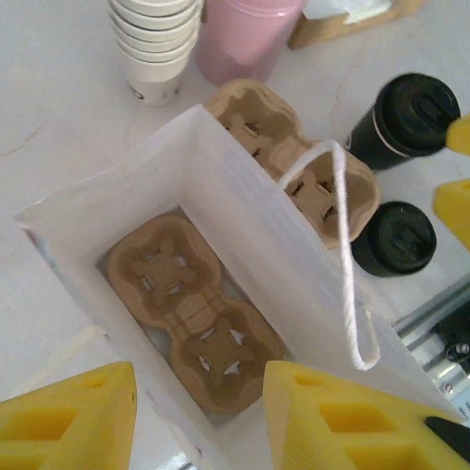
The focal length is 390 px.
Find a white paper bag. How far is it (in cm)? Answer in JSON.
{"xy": [191, 167], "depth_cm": 29.4}
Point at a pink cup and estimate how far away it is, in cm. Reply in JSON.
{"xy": [244, 33], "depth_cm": 39.7}
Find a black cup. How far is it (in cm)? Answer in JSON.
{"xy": [415, 108], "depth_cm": 38.3}
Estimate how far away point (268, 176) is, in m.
0.209
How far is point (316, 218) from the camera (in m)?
0.448
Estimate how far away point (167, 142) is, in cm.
22.2
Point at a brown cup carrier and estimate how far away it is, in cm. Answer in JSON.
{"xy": [164, 268], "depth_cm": 44.1}
